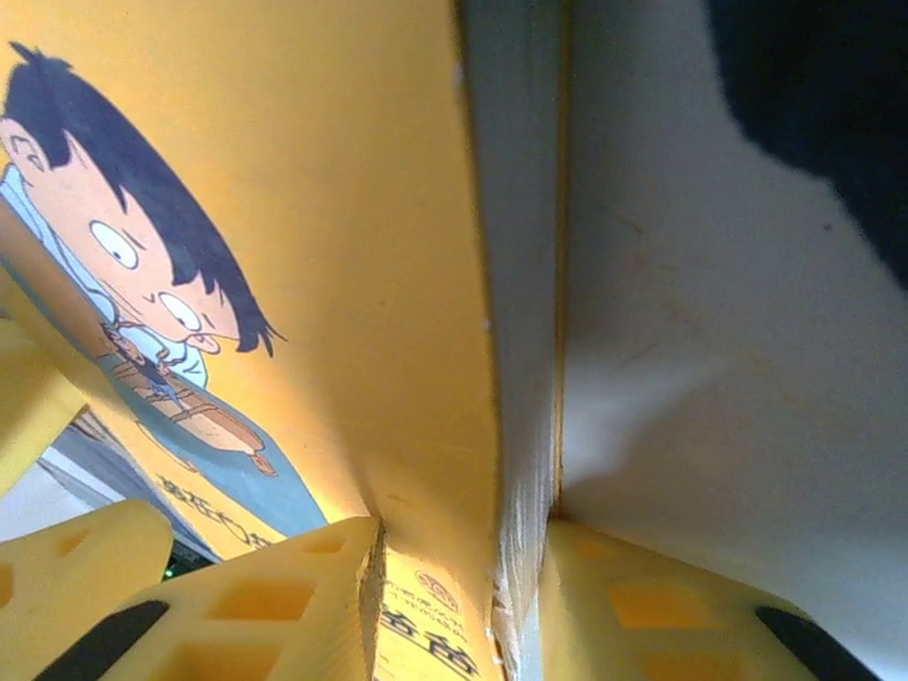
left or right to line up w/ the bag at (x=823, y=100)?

Right.

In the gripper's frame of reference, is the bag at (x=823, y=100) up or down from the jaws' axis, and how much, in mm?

Up 70 mm.

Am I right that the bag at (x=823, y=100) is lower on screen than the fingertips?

No.

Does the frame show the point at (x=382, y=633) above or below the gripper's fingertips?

Below.

